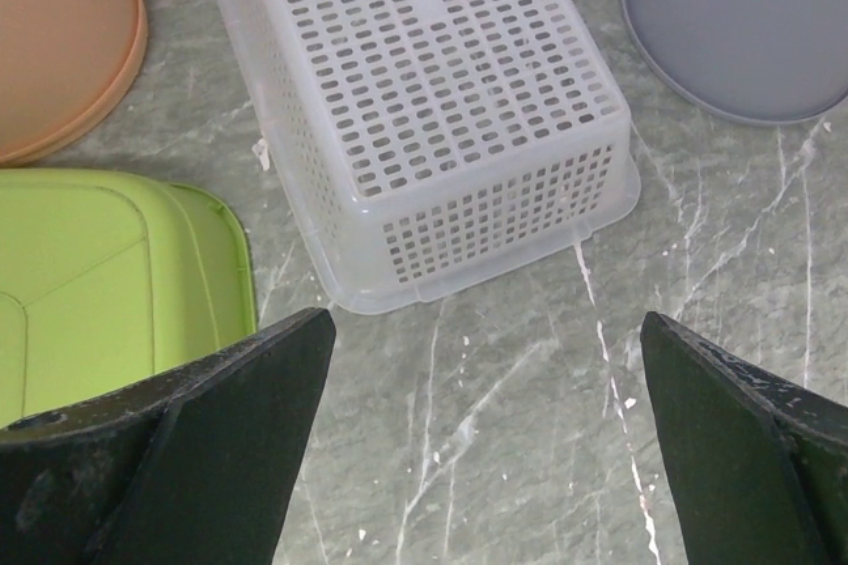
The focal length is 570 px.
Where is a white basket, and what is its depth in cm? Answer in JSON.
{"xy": [441, 107], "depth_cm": 35.5}
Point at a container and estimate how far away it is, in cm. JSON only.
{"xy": [102, 263], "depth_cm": 32.0}
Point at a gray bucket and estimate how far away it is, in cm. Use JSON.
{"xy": [764, 16], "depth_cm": 40.9}
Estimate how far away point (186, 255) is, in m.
0.338
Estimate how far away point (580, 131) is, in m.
0.359
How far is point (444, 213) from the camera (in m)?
0.353
